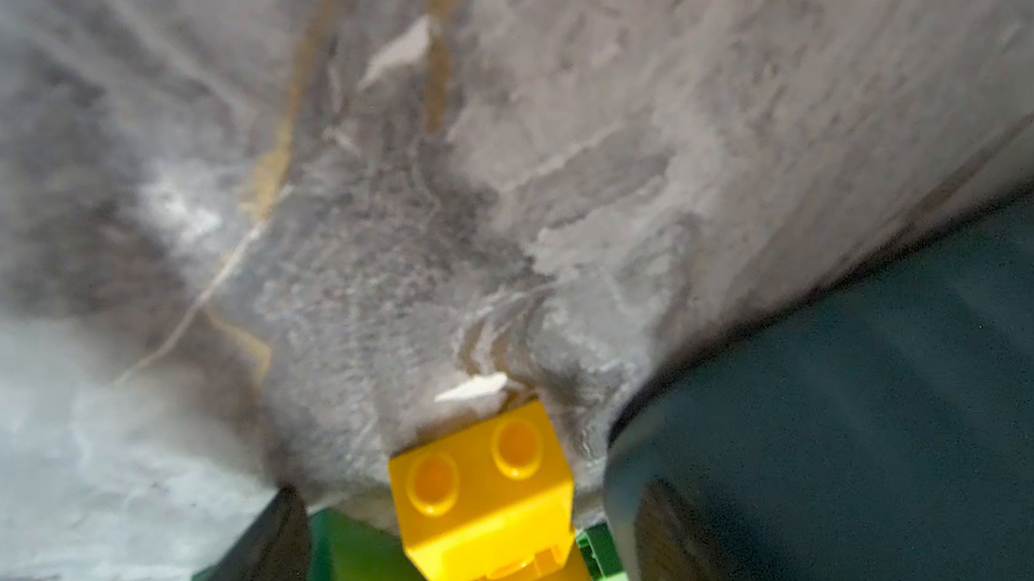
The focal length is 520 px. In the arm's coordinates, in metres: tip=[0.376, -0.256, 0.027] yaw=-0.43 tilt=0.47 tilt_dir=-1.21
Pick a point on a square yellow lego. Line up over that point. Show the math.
Square yellow lego: at (483, 486)
Where the gripper would land: (466, 518)
Offset right in the image ≈ 0.005 m
Offset up in the image ≈ 0.004 m
Image right, in the arm's axes = (cos(yaw), sin(yaw)) = (cos(-0.43), sin(-0.43)) = (0.909, -0.417)
Image up, in the arm's axes = (-sin(yaw), cos(yaw)) = (0.417, 0.909)
Move = offset right × image right + offset up × image up = 0.005 × (0.909, -0.417) + 0.004 × (0.417, 0.909) = (0.006, 0.002) m
New position = tip + move = (0.376, -0.256) + (0.006, 0.002) = (0.382, -0.254) m
Length of the move = √(0.006² + 0.002²) = 0.006 m
Lined up before the move (within 0.02 m)? 0.006 < 0.02, so yes
